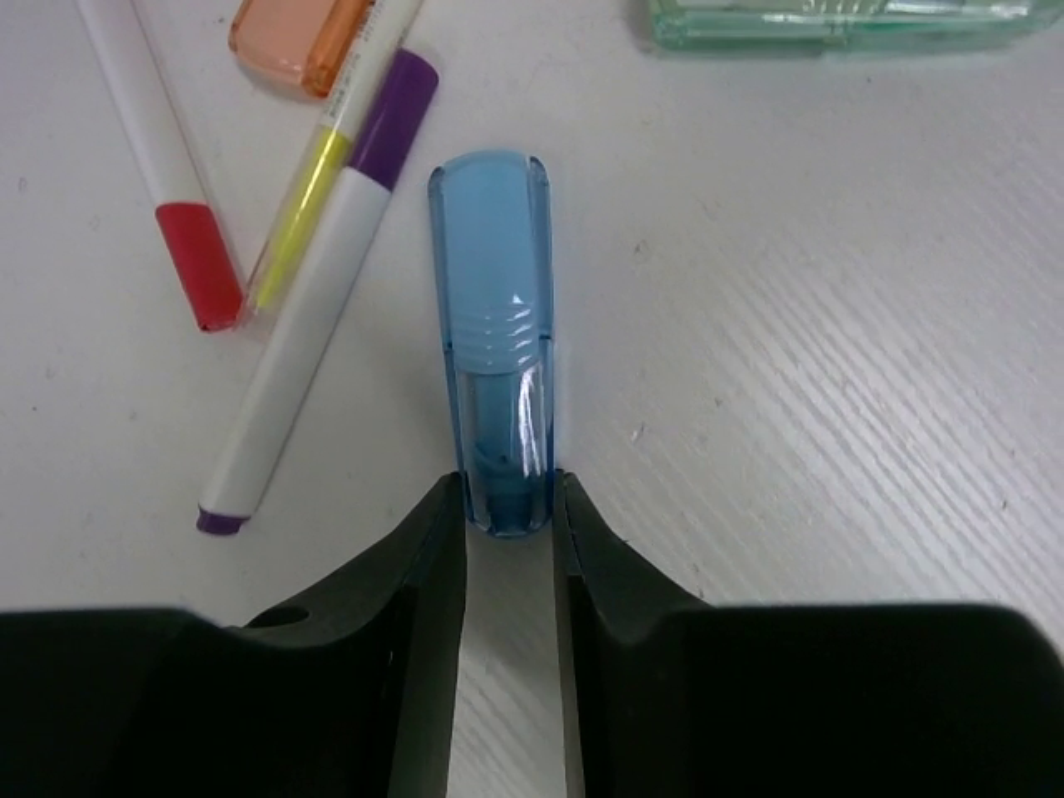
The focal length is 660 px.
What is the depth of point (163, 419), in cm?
16.6
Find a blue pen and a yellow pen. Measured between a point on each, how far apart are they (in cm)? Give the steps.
Blue pen: at (489, 198), depth ≈ 14.0 cm
Yellow pen: at (374, 45), depth ≈ 15.2 cm
Gap in the image plane ≈ 4.8 cm
Depth gap = 15.2 - 14.0 = 1.2 cm
Straight-line distance = √(gap in the image plane² + depth gap²) = √(4.8² + 1.2²) = 4.9 cm
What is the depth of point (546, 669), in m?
0.153
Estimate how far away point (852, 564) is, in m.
0.143
